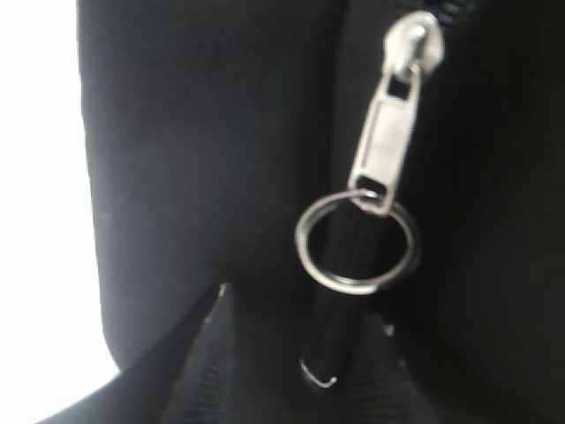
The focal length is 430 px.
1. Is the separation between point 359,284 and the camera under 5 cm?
No
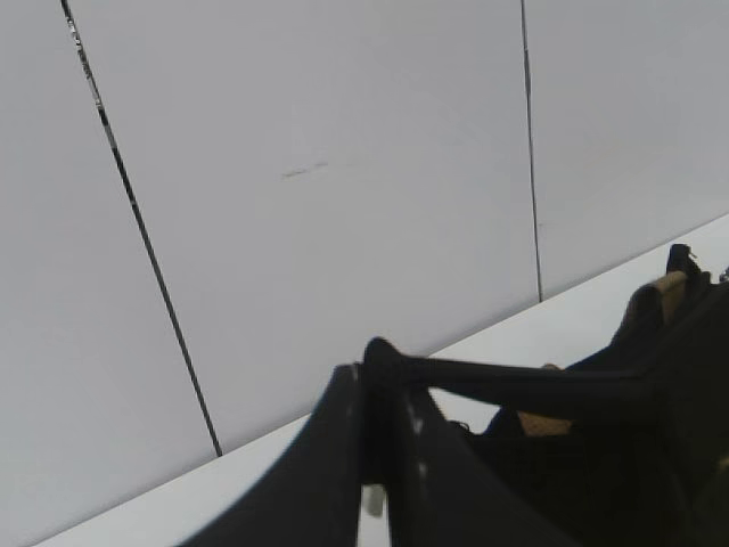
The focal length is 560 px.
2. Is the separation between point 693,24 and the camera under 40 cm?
No
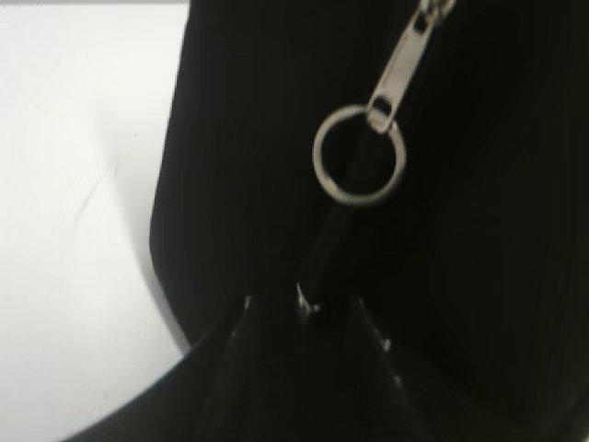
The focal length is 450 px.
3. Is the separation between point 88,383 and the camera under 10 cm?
No
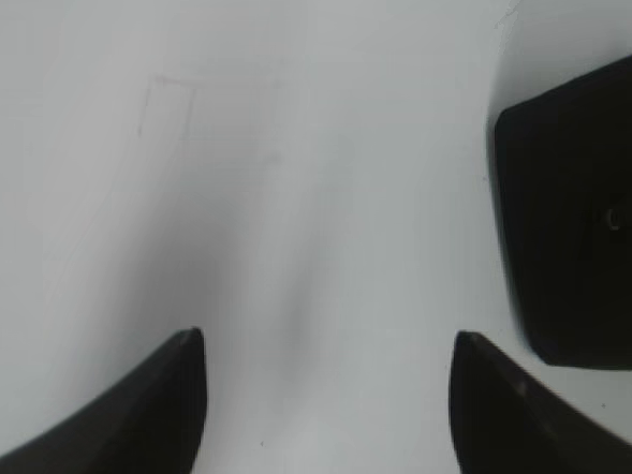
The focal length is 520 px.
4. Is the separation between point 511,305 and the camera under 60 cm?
Yes
